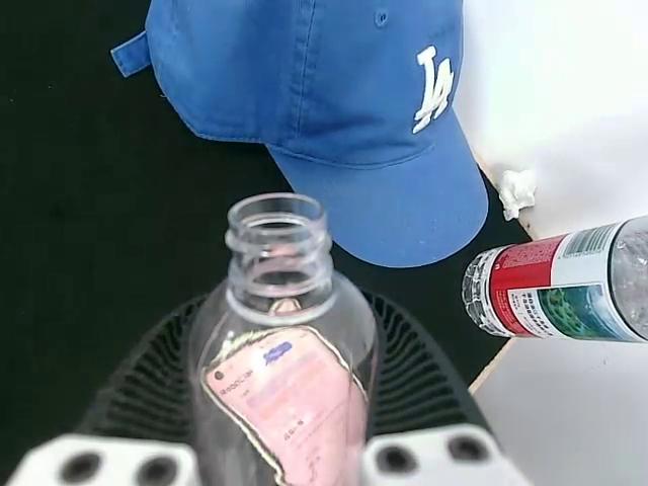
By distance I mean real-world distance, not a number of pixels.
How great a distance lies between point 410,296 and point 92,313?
189 mm

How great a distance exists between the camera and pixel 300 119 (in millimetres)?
236

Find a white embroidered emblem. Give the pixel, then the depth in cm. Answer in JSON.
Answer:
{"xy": [432, 89], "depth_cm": 23.2}

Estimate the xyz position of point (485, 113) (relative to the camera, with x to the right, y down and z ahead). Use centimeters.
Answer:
(12.2, -8.9, 33.6)

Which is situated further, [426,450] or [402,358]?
[402,358]

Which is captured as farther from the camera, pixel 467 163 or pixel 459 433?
pixel 467 163

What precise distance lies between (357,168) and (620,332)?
0.499 ft

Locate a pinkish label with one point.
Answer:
(288,396)

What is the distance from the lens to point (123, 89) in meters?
0.261

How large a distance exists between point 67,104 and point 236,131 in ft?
0.305

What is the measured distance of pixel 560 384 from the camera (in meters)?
0.364

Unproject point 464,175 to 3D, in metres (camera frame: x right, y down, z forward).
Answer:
(0.095, -0.040, 0.299)

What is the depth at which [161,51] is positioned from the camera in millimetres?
237

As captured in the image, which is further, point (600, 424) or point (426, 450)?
point (600, 424)

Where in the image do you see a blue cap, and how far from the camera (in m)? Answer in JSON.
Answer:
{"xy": [304, 122], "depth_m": 0.236}

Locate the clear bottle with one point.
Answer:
(278,253)

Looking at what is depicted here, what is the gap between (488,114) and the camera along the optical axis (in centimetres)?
33.6

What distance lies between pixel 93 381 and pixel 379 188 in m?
0.188

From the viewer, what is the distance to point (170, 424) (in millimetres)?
89

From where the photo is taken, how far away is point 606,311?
0.696 feet

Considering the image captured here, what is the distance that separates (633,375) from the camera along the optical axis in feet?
1.272
